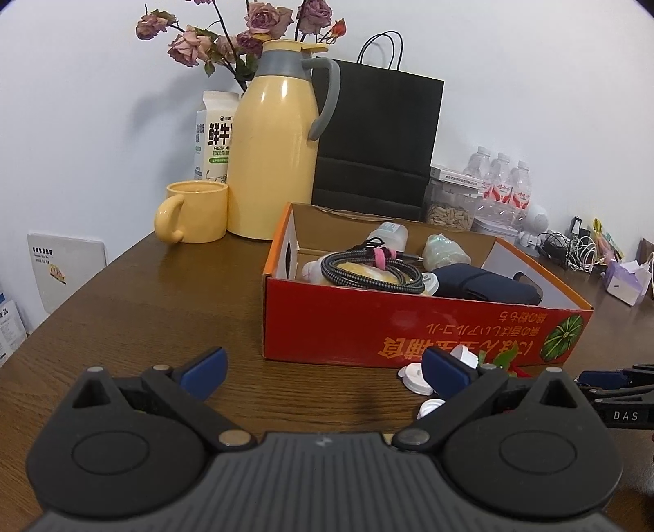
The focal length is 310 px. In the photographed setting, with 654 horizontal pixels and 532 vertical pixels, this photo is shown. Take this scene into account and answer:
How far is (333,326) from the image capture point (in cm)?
20.9

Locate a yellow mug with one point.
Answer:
[196, 213]

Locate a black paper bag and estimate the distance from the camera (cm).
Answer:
[379,135], 52.7 cm

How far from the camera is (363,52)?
0.54m

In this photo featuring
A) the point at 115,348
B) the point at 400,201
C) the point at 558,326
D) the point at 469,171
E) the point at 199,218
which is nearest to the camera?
the point at 115,348

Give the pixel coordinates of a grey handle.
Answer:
(330, 93)

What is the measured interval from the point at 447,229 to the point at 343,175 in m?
0.23

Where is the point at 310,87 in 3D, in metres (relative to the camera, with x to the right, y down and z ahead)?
(-0.022, -0.276, 0.393)

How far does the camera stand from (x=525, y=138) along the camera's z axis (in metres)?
0.61

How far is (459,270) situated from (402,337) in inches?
6.41

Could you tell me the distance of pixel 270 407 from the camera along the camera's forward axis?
0.18 meters

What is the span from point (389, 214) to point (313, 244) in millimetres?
227

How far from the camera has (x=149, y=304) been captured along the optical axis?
0.867 ft

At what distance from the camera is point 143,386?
8.0cm

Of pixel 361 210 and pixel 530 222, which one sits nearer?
pixel 361 210

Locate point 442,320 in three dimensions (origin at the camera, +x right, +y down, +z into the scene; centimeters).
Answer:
(8.6, 3.4, 21.0)

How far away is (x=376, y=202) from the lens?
57.5 centimetres

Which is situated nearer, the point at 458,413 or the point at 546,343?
the point at 458,413

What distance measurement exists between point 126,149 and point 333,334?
747 millimetres

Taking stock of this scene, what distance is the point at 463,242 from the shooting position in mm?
427
